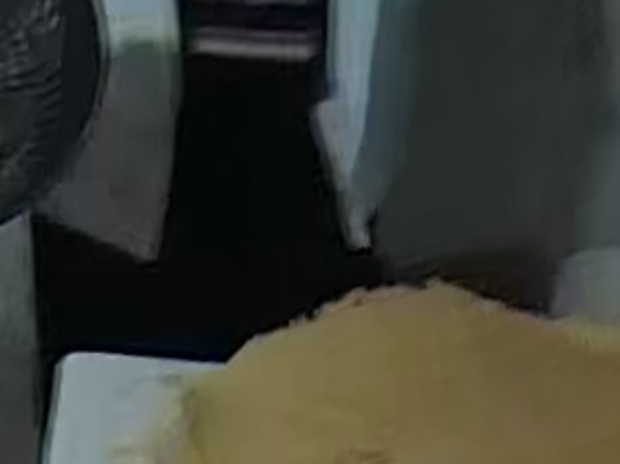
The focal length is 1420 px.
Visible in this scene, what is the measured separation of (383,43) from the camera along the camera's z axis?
160.5cm

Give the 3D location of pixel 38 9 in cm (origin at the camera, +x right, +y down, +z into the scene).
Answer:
(-22.1, -18.0, 116.6)

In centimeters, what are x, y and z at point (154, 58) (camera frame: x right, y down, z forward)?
(-15.0, -16.6, 137.5)

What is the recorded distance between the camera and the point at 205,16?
1508 mm

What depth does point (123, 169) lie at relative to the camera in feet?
4.711

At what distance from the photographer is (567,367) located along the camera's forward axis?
1.254 m

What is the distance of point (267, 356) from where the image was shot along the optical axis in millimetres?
1250

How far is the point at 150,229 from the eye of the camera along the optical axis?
1535 mm

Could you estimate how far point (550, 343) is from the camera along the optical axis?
128.7 centimetres

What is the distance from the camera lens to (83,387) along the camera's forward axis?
47.86 inches

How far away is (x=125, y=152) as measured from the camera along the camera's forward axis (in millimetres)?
1416

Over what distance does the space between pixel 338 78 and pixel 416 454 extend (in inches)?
22.79

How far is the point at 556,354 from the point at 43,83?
1.675 ft

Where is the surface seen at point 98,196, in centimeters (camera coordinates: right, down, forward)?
(-21.3, -3.5, 142.9)
